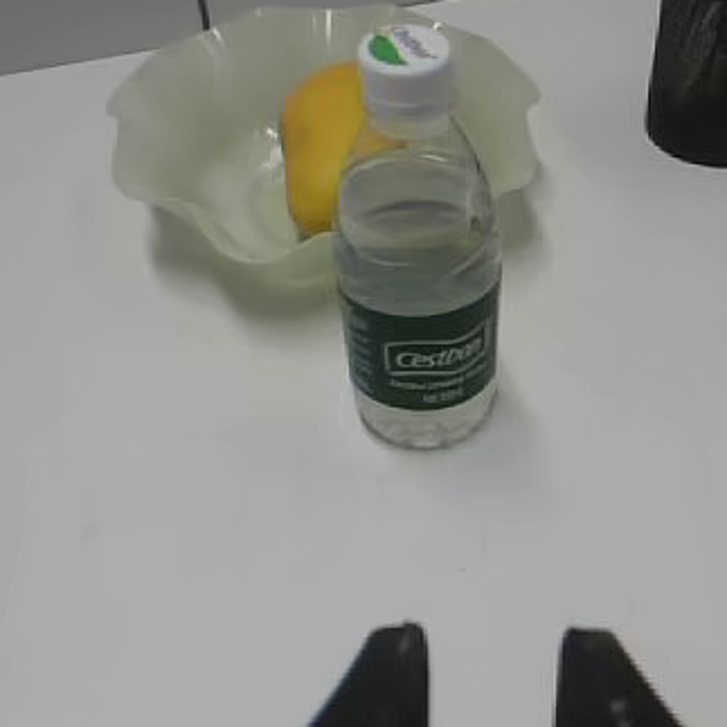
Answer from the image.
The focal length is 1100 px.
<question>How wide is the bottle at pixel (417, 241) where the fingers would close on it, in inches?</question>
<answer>2.3 in</answer>
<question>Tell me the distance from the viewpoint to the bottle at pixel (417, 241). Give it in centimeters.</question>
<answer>39.0 cm</answer>
